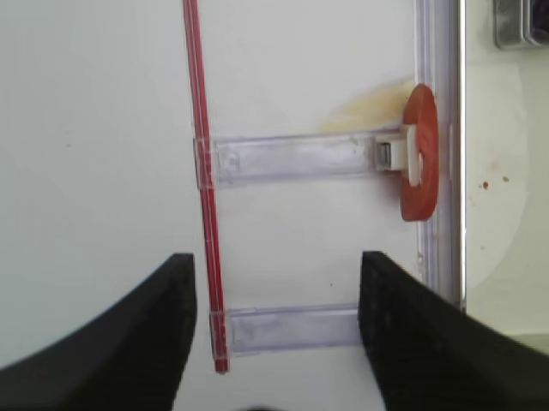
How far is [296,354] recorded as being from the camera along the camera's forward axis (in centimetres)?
34.0

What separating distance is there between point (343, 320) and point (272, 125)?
0.164m

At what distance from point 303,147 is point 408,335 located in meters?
0.240

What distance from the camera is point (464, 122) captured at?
0.308 m

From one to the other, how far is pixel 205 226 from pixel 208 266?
32mm

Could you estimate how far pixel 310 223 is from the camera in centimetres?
32.4

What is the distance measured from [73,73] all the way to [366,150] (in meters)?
0.224

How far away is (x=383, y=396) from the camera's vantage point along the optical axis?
0.102 meters

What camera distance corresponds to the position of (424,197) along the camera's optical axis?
10.36 inches

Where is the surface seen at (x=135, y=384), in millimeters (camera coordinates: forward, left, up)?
(74, 24, -35)

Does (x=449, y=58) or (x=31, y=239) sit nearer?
(x=449, y=58)

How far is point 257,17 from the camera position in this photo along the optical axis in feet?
0.995

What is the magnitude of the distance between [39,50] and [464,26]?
30.7 centimetres

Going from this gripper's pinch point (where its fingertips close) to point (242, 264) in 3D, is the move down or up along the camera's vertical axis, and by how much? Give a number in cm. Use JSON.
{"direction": "down", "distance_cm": 3.4}

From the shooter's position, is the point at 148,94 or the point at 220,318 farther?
the point at 220,318

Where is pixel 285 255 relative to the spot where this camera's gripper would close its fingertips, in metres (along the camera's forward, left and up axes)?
(0.207, -0.007, -0.027)

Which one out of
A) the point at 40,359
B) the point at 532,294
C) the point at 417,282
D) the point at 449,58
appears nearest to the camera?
the point at 40,359

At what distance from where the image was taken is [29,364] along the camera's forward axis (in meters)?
0.065

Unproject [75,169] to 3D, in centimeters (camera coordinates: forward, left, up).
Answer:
(32.2, 15.2, 1.2)

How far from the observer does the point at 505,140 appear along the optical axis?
1.018ft

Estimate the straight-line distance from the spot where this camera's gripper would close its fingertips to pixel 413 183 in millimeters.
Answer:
171

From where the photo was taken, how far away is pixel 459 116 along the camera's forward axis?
30.4 centimetres

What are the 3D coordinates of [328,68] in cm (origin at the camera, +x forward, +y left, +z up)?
(30.8, -3.9, 8.6)

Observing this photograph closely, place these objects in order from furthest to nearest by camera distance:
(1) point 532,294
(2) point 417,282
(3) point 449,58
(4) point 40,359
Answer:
(1) point 532,294 → (3) point 449,58 → (2) point 417,282 → (4) point 40,359

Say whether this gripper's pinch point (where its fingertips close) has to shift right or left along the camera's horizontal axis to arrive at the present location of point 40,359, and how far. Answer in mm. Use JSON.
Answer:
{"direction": "left", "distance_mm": 38}

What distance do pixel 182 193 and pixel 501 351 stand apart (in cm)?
27.7

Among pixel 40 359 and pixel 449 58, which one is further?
pixel 449 58
